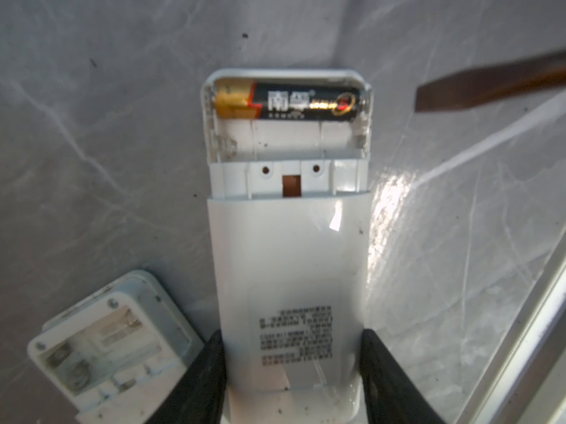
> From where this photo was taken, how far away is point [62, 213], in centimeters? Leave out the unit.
9.9
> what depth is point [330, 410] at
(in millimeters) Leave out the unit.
87
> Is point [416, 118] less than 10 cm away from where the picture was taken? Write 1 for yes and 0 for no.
1
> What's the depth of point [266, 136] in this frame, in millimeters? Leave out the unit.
74
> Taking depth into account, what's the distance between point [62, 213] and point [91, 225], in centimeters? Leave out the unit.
1.2
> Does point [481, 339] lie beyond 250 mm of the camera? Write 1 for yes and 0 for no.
0
